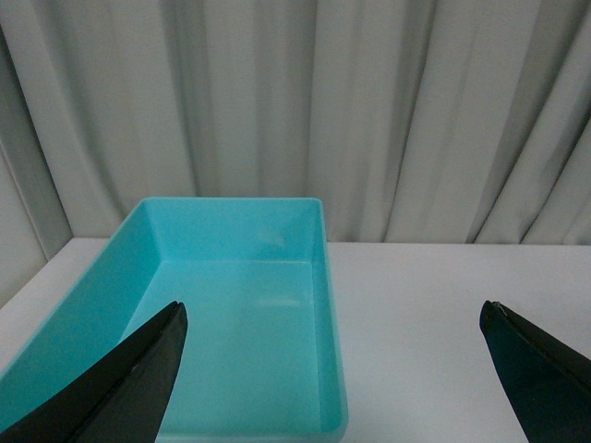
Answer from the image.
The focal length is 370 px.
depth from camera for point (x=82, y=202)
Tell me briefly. About 0.550 m.
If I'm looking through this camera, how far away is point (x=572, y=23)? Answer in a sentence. The camera is 0.409 m from point (x=572, y=23).
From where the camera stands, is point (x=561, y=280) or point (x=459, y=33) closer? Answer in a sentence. Point (x=459, y=33) is nearer the lens.
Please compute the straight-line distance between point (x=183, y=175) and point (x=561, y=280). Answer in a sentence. It comes to 0.552 m.
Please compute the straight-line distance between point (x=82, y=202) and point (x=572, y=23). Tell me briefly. Estimated: 0.673 m.
